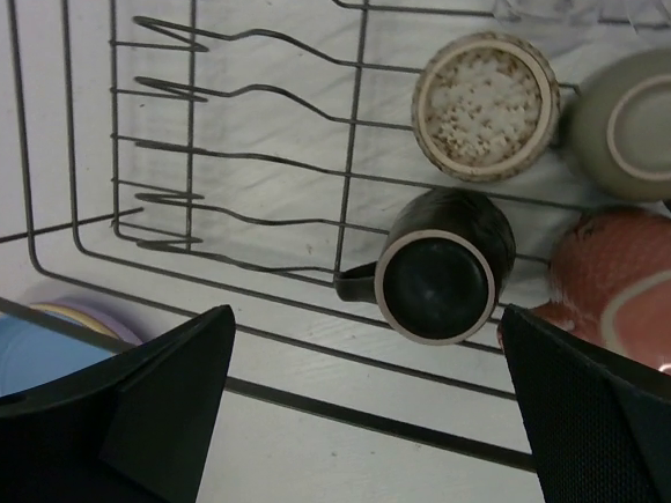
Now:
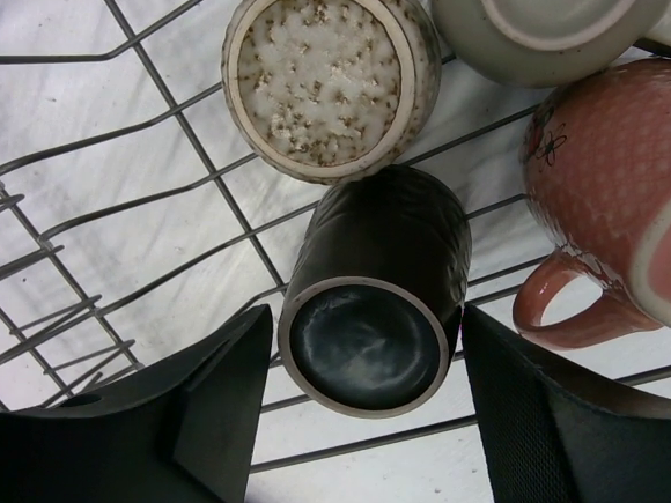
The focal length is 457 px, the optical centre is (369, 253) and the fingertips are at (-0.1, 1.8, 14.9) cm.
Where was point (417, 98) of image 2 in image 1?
[532, 154]
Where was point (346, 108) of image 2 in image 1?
[486, 132]
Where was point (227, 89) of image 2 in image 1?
[425, 76]
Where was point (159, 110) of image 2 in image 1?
[346, 57]
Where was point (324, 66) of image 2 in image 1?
[490, 100]
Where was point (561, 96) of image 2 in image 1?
[609, 209]
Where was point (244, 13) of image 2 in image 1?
[467, 42]
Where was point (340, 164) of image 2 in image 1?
[460, 163]
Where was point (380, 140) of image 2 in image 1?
[494, 164]
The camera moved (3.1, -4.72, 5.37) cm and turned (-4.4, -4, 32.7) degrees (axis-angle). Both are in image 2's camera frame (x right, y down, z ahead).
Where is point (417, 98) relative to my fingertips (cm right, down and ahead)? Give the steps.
In image 1: (532, 154)
Lens distortion: small
With the camera's turn undone = (532, 154) rotated by (4.4, 4, -32.7) degrees = (478, 30)
Disparity in y = 30 - 98 = -68 px
Pixels from centre = 30 - 253 = -223 px
Depth = (focal length * move down - pixels from centre * move ahead) / disparity = (457 * (-4.72) - (-223) * 5.37) / (-68) = (-2157.04 - (-1197.51)) / (-68) = -959.53 / (-68) = 14.1 cm
Right of the camera = (x - centre x) * depth / focal length = (417 - 369) * 14.1 / 457 = 1.5 cm
Down from the camera = (y - centre y) * depth / focal length = (98 - 253) * 14.1 / 457 = -4.8 cm
From the fingertips = (right, down, depth) - fingertips = (1.5, -4.8, 14.1) - (-0.1, 1.8, 14.9) = (1.6, -6.6, -0.8) cm
Between the fingers? no
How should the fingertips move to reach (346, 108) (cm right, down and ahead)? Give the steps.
In image 1: (486, 132)
Lens distortion: small
With the camera's turn undone = (486, 132) rotated by (4.4, 4, -32.7) degrees = (424, 38)
Disparity in x = 424 - 346 = 78 px
Pixels from centre = 424 - 369 = 55 px
Depth = (focal length * move right - pixels from centre * move ahead) / disparity = (457 * 3.1 - 55 * 5.37) / 78 = (1416.7 - 295.35) / 78 = 1121.35 / 78 = 14.4 cm
Right of the camera = (x - centre x) * depth / focal length = (346 - 369) * 14.4 / 457 = -0.7 cm
Down from the camera = (y - centre y) * depth / focal length = (108 - 253) * 14.4 / 457 = -4.6 cm
From the fingertips = (right, down, depth) - fingertips = (-0.7, -4.6, 14.4) - (-0.1, 1.8, 14.9) = (-0.6, -6.4, -0.5) cm
Between the fingers? no
